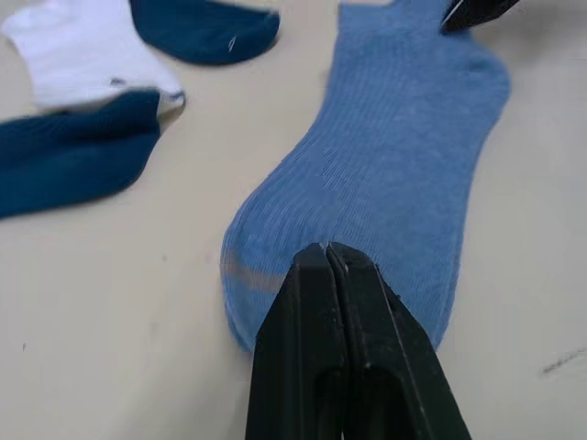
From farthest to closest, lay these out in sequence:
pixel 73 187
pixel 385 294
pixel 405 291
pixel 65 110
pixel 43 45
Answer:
pixel 43 45 > pixel 65 110 > pixel 73 187 > pixel 405 291 > pixel 385 294

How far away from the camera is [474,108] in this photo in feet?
0.560

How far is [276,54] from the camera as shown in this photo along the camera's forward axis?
25.4cm

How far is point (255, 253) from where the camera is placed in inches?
4.82

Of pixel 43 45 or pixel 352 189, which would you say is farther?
pixel 43 45

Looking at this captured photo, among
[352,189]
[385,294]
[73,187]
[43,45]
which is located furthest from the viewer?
[43,45]

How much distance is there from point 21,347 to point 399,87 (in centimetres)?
18.8

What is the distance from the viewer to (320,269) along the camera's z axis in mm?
75

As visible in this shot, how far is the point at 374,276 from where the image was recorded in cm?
7.4

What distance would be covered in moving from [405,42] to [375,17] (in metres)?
0.022

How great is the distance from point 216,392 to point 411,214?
0.089 meters

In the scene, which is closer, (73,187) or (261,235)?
(261,235)

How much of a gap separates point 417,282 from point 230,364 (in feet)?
0.215

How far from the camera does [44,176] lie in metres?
0.170

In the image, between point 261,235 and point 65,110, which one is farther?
point 65,110

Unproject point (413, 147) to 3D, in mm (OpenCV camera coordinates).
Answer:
(51, -31, 153)

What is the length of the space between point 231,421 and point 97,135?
0.151 metres

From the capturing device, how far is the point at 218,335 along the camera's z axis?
122 mm

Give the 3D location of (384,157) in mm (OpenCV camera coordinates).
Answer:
(38, -26, 149)

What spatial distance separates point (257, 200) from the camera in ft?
0.449

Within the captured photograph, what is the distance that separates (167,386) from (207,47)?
216 millimetres

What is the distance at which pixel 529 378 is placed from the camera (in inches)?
4.53

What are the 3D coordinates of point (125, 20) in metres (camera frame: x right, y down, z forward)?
(-0.132, -0.158, 0.286)
